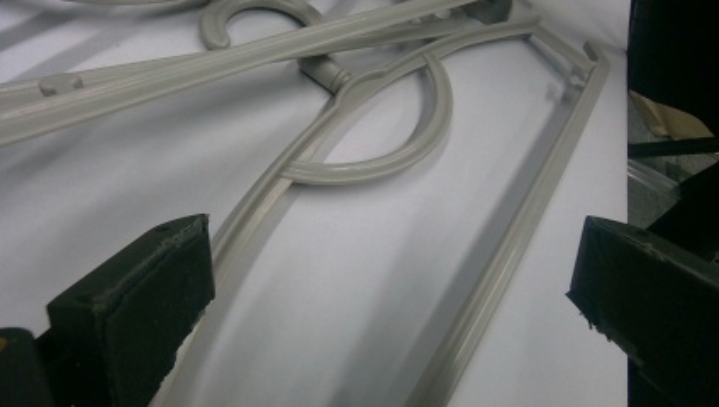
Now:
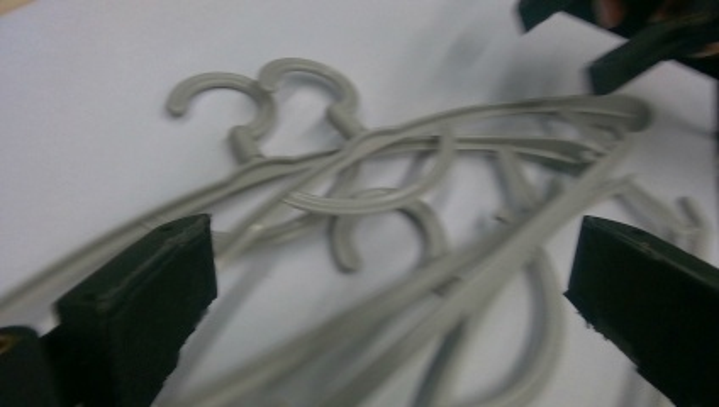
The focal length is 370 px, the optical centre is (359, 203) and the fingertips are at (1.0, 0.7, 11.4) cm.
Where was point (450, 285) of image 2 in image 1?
[322, 63]
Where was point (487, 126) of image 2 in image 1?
out of view
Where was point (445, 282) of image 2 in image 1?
[316, 56]
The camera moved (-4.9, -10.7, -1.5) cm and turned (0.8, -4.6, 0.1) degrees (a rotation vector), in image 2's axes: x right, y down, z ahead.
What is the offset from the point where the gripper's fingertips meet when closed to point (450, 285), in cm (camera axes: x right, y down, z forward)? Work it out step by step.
In image 1: (322, 63)
Lens distortion: small
Corrected for the turn = (322, 63) rotated by (-0.8, 4.6, -0.1) degrees = (352, 70)
Disparity in y = 70 - 285 = -215 px
Pixels from centre = 70 - 203 = -133 px
Depth = (focal length × move down - pixels from centre × move ahead) / disparity = (370 × (-10.7) - (-133) × (-1.5)) / (-215) = (-3959 - 199.5) / (-215) = -4158.5 / (-215) = 19.3 cm
Right of the camera = (x - centre x) × depth / focal length = (450 - 359) × 19.3 / 370 = 4.7 cm
Down from the camera = (y - centre y) × depth / focal length = (285 - 203) × 19.3 / 370 = 4.3 cm
From the fingertips = (right, down, depth) - fingertips = (4.7, 4.3, 19.3) - (1.0, 0.7, 11.4) = (3.7, 3.6, 7.9) cm
Would closing now pinch that exact spot? no
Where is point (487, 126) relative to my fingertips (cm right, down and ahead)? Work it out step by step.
In image 1: out of view, so can't triangulate
Depth ≈ 27.8 cm
Right of the camera = (x - centre x) × depth / focal length = (487 - 359) × 27.8 / 370 = 9.6 cm
Down from the camera = (y - centre y) × depth / focal length = (126 - 203) × 27.8 / 370 = -5.8 cm
From the fingertips = (right, down, depth) - fingertips = (9.6, -5.8, 27.8) - (1.0, 0.7, 11.4) = (8.6, -6.5, 16.4) cm
Would closing now pinch that exact spot? no
